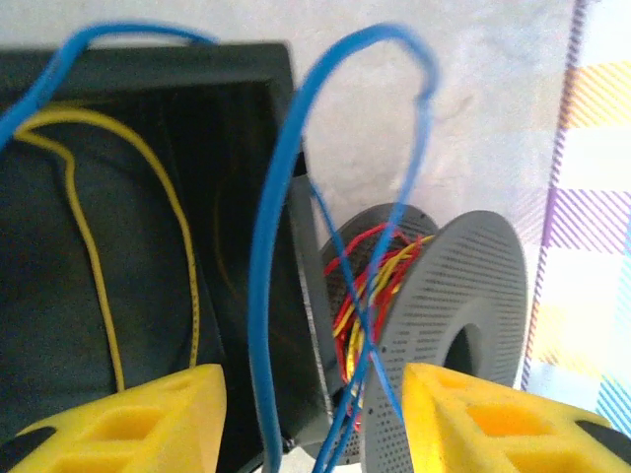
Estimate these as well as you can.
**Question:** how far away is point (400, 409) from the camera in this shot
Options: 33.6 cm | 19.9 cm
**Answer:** 19.9 cm

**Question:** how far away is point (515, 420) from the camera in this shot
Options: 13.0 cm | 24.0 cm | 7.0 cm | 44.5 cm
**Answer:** 7.0 cm

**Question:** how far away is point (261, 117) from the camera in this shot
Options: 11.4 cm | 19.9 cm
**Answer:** 11.4 cm

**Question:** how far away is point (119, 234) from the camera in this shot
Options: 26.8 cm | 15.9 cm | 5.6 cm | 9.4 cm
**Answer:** 15.9 cm

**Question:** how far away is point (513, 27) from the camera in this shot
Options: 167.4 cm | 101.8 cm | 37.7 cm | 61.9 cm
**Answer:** 37.7 cm

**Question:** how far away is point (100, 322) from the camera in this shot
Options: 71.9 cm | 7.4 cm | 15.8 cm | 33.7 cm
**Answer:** 15.8 cm

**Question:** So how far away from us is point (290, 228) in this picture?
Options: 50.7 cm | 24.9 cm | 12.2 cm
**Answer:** 12.2 cm

